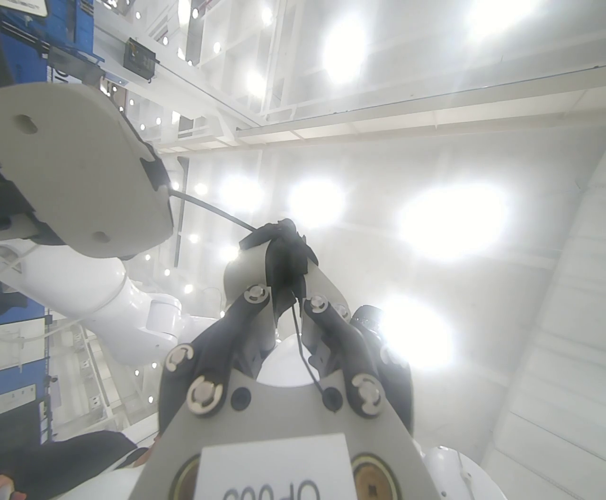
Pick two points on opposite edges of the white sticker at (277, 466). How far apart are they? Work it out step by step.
True size: about 3.5 cm
Edge pixels: (200, 466), (351, 466)
Size in the image = 351 - 200 = 151 px
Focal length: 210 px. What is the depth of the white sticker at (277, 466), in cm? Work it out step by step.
Depth = focal length * true size / size in the image = 210 * 3.5 / 151 = 4.9 cm
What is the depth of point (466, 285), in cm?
457.1
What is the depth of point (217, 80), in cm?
542.5
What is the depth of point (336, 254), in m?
5.429
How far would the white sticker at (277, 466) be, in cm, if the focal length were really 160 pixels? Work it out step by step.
Depth = focal length * true size / size in the image = 160 * 3.5 / 151 = 3.7 cm
